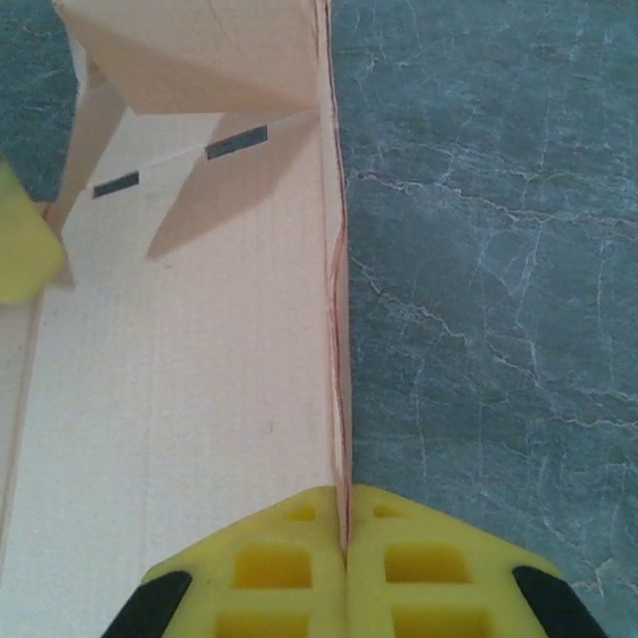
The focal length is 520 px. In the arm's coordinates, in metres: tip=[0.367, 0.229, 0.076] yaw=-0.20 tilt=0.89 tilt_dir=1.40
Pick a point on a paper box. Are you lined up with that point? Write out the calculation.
Paper box: pixel (112, 419)
Spot straight below the gripper: (356, 527)
Error right in the image ≈ -0.066 m
Error up in the image ≈ 0.027 m
Image right, in the arm's axes = (cos(yaw), sin(yaw)) = (cos(-0.20), sin(-0.20)) = (0.980, -0.199)
Image up, in the arm's axes = (-sin(yaw), cos(yaw)) = (0.199, 0.980)
Move = error right × image right + error up × image up = -0.066 × (0.980, -0.199) + 0.027 × (0.199, 0.980) = (-0.059, 0.040) m
Goal = tip + move = (0.367, 0.229) + (-0.059, 0.040) = (0.308, 0.269) m
Length of the move = √((-0.059)² + 0.040²) = 0.071 m
Lined up (within 0.02 m)? 0.071 ≥ 0.02, so no
